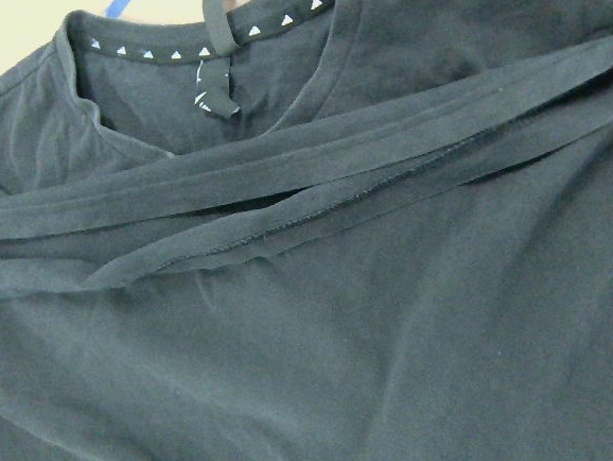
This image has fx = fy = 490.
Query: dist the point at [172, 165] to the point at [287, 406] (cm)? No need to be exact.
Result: 16
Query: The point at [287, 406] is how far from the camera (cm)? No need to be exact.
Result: 28
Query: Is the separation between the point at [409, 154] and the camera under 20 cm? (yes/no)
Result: no
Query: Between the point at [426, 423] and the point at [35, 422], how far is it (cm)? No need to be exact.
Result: 28
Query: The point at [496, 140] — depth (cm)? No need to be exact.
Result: 25
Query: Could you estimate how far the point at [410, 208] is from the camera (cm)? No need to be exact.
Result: 27
